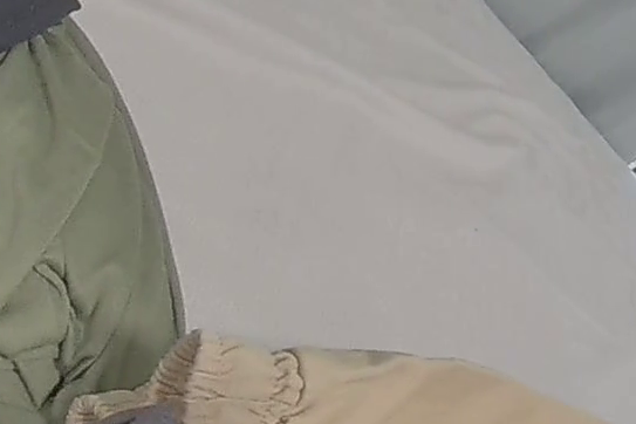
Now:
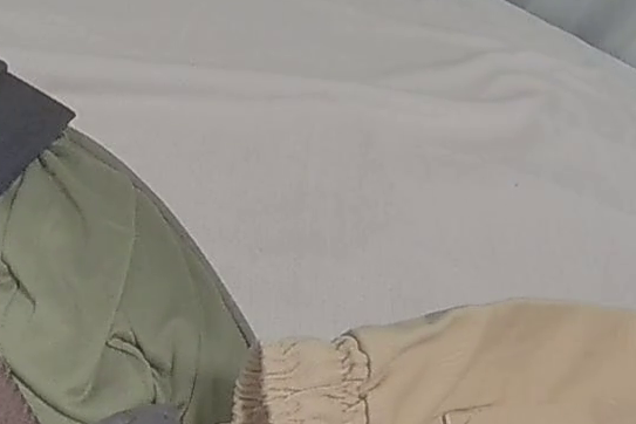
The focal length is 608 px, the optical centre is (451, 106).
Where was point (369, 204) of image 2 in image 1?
[333, 201]
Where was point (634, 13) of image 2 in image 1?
[632, 98]
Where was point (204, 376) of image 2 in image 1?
[122, 335]
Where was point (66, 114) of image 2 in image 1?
[71, 3]
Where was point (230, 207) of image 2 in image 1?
[199, 158]
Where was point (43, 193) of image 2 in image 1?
[22, 82]
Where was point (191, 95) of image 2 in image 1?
[199, 28]
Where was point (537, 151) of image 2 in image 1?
[504, 202]
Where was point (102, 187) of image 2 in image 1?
[83, 97]
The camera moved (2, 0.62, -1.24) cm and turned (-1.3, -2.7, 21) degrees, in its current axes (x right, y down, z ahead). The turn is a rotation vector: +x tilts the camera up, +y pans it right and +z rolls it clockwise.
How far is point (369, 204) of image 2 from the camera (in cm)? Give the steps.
Same point in image 1: (333, 201)
Lens distortion: small
With the camera's turn undone = (333, 201) rotated by (1.3, 2.7, -21) degrees = (401, 217)
Disparity in x = 401 - 369 = 32 px
Pixels from centre = 401 - 451 = -50 px
Depth = (focal length · move right - pixels from centre · move ahead) / disparity = (608 · 2 - (-50) · (-1.24)) / 32 = (1216 - 62) / 32 = 1154 / 32 = 36.1 cm
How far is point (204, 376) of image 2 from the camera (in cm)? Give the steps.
Same point in image 1: (122, 335)
Lens distortion: too large to triangulate
Depth ≈ 18.2 cm
